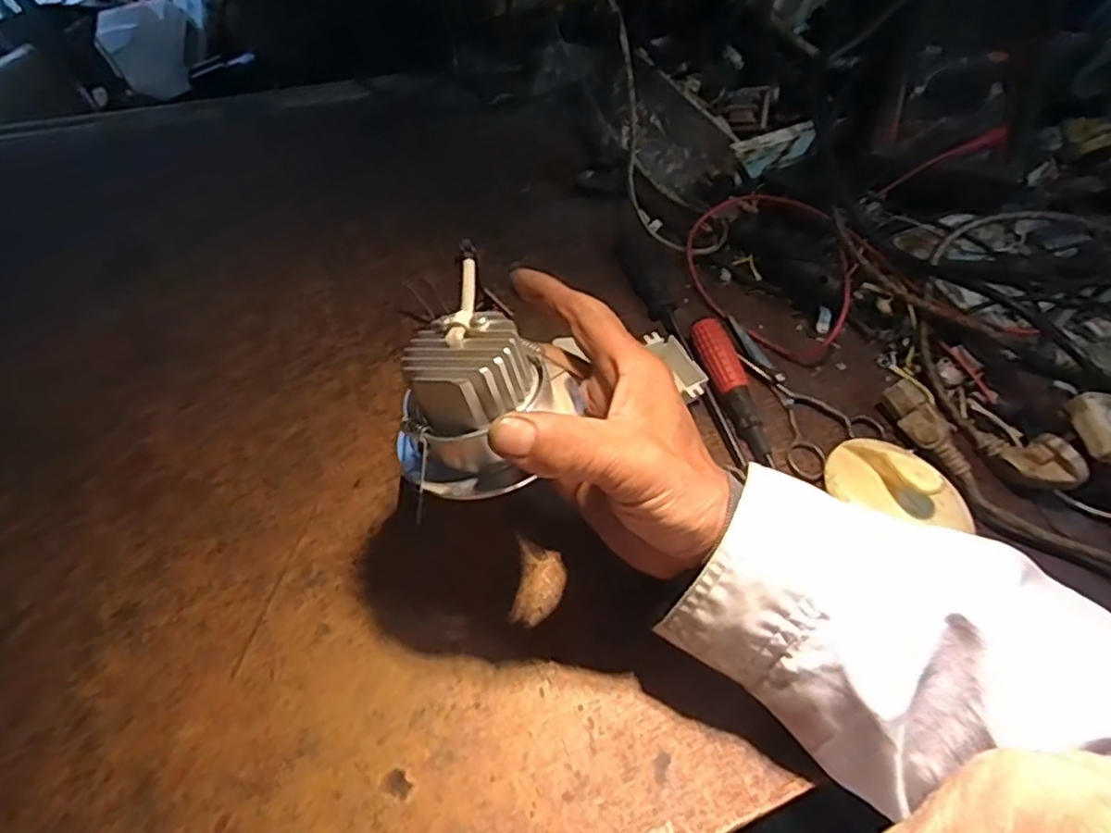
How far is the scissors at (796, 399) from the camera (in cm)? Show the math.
Opposite edges: (725, 318), (888, 435)
True size across the line of sight: about 13.1 cm
Size in the image = sqrt((888 - 725)^2 + (435 - 318)^2) = 201 px
Focal length: about 680 px
Depth = focal length * true size / size in the image = 680 * 13.1 / 201 = 44.3 cm
